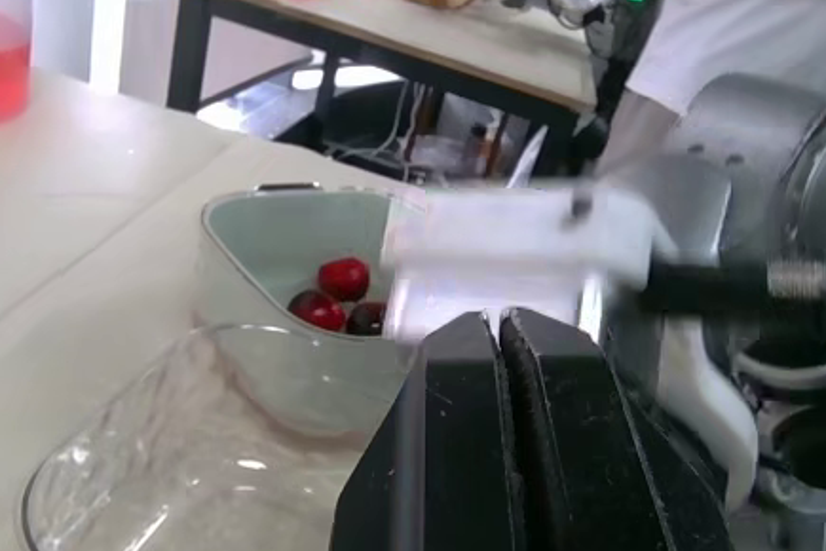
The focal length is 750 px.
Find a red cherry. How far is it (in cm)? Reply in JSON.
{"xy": [342, 278], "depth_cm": 44.1}
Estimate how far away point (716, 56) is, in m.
0.979
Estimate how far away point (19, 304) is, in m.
0.409
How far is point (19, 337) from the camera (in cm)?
38.6
